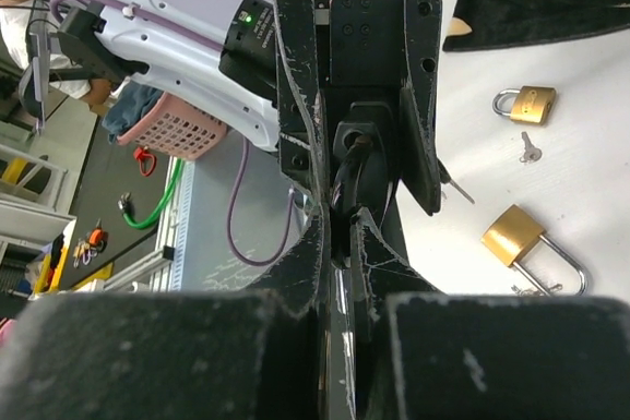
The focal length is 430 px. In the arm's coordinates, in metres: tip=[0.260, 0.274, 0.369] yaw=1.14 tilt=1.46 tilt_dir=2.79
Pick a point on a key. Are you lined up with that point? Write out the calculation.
Key: at (532, 154)
Going straight down, the gripper lands at: (575, 342)
Gap right in the image ≈ 0.007 m, ignoring height (the point only appears left of the landing spot because of the viewpoint)
Gap up in the image ≈ 0.208 m
Image right, in the arm's axes = (cos(yaw), sin(yaw)) = (cos(1.14), sin(1.14)) = (0.418, 0.909)
Image up, in the arm's axes = (-sin(yaw), cos(yaw)) = (-0.909, 0.418)
Move = gap right × image right + gap up × image up = 0.007 × (0.418, 0.909) + 0.208 × (-0.909, 0.418) = (-0.186, 0.093) m
Goal = tip + move = (0.260, 0.274) + (-0.186, 0.093) = (0.074, 0.367) m
Distance to move = √((-0.186)² + 0.093²) = 0.208 m
Lined up (within 0.02 m)? 0.208 ≥ 0.02, so no
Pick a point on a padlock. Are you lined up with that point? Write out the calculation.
Padlock: at (532, 104)
Going straight down, the gripper lands at: (575, 342)
Gap right in the image ≈ 0.024 m, ignoring height (the point only appears left of the landing spot because of the viewpoint)
Gap up in the image ≈ 0.264 m
Image right, in the arm's axes = (cos(yaw), sin(yaw)) = (cos(1.14), sin(1.14)) = (0.418, 0.909)
Image up, in the arm's axes = (-sin(yaw), cos(yaw)) = (-0.909, 0.418)
Move = gap right × image right + gap up × image up = 0.024 × (0.418, 0.909) + 0.264 × (-0.909, 0.418) = (-0.230, 0.132) m
Goal = tip + move = (0.260, 0.274) + (-0.230, 0.132) = (0.030, 0.406) m
Distance to move = √((-0.230)² + 0.132²) = 0.265 m
Lined up (within 0.02 m)? 0.265 ≥ 0.02, so no
